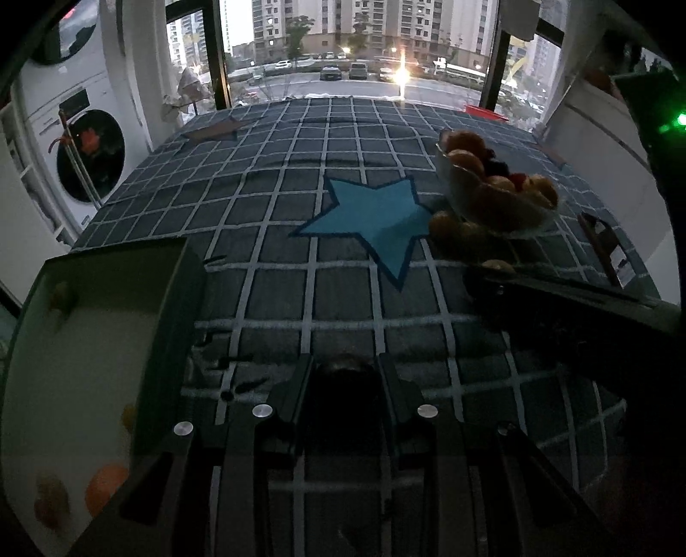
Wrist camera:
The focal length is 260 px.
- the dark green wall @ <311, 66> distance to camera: not in view
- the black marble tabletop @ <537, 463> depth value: no black marble tabletop in this image
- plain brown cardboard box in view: false
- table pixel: <279, 214>
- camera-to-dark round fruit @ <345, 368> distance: 4.3 inches
